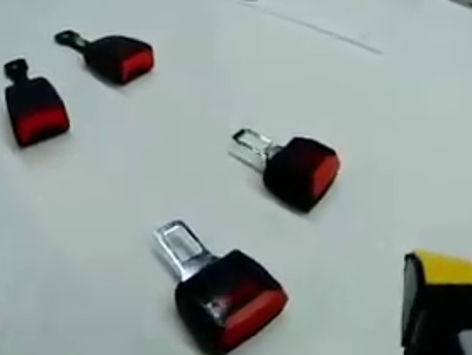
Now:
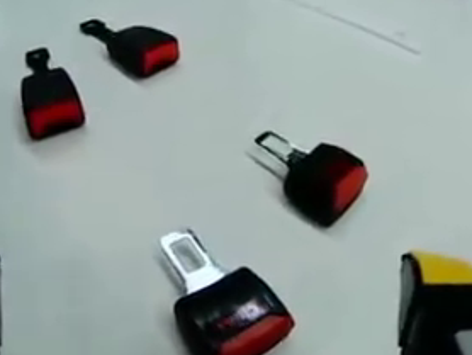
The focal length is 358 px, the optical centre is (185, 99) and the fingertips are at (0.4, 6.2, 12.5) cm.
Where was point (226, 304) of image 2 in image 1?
[223, 286]
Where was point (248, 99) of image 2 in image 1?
[221, 102]
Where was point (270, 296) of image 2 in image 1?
[264, 274]
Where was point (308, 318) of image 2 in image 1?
[298, 292]
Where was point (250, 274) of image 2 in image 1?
[242, 255]
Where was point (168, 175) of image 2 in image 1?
[153, 174]
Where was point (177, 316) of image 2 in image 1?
[177, 301]
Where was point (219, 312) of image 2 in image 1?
[218, 293]
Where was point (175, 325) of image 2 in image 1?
[176, 310]
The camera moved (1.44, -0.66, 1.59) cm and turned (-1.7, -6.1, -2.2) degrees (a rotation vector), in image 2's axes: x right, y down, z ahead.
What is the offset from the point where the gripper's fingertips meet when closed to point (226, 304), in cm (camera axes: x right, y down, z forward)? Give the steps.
Same point in image 1: (223, 286)
Lens distortion: noticeable, but triangulation still works here
Without the rotation = (223, 286) rotated by (1.7, 6.1, 2.2) degrees = (254, 278)
Parallax in x = 254 - 226 = 28 px
Pixels from centre = 254 - 185 = 69 px
Depth = (focal length * move right - pixels from centre * move ahead) / parallax = (358 * 1.44 - 69 * 1.59) / 28 = (515.52 - 109.71) / 28 = 405.81 / 28 = 14.5 cm
Right of the camera ≈ 1.9 cm
Down from the camera ≈ 9.5 cm
Offset = (right, down, depth) - fingertips = (1.9, 9.5, 14.5) - (0.4, 6.2, 12.5) = (1.5, 3.3, 2.0) cm
Between the fingers? no
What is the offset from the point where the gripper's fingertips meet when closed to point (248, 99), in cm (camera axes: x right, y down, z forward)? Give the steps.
Same point in image 1: (221, 102)
Lens distortion: small
Without the rotation = (221, 102) rotated by (1.7, 6.1, 2.2) degrees = (260, 93)
Parallax in x = 260 - 248 = 12 px
Pixels from centre = 260 - 185 = 75 px
Depth = (focal length * move right - pixels from centre * move ahead) / parallax = (358 * 1.44 - 75 * 1.59) / 12 = (515.52 - 119.25) / 12 = 396.27 / 12 = 33.0 cm
Right of the camera = (x - centre x) * depth / focal length = (248 - 185) * 33.0 / 358 = 5.8 cm
Down from the camera = (y - centre y) * depth / focal length = (99 - 99) * 33.0 / 358 = 0.0 cm
Offset = (right, down, depth) - fingertips = (5.8, 0.0, 33.0) - (0.4, 6.2, 12.5) = (5.4, -6.2, 20.5) cm
Between the fingers? no
